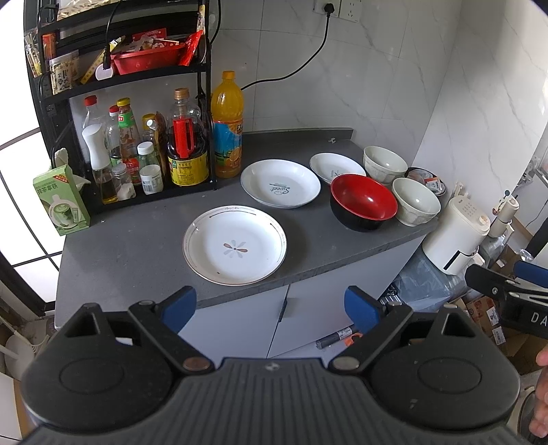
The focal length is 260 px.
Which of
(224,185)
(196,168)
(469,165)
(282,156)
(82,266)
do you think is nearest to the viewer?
(82,266)

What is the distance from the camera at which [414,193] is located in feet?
2.203

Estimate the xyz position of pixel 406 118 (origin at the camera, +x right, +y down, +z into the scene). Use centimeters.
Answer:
(65.9, -53.4, 103.2)

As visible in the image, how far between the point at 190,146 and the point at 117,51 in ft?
1.027

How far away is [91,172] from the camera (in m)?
0.620

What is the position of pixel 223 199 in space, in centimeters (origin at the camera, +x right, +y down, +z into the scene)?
(-11.9, -7.2, 63.3)

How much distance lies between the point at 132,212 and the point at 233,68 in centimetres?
49.1

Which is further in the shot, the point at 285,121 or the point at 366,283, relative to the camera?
the point at 285,121

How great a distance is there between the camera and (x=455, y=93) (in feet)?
2.917

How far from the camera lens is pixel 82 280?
0.417 metres

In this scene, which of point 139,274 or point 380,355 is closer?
point 380,355

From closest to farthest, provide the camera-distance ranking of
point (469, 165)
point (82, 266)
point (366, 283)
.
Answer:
point (82, 266)
point (366, 283)
point (469, 165)

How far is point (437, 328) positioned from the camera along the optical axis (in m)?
0.068

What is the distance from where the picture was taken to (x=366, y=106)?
908 mm

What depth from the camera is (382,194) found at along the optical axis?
23.98 inches

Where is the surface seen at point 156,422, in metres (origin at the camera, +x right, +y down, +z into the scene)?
(-0.023, 0.039, 0.036)

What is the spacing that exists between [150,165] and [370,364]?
0.634 meters

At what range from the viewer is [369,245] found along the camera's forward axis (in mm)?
574

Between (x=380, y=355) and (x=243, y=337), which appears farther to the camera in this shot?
(x=243, y=337)

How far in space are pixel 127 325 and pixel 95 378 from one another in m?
0.038

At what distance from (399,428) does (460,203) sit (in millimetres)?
1027

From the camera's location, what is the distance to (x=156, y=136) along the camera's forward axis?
54.2cm

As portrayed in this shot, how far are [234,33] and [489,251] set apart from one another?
1363 millimetres
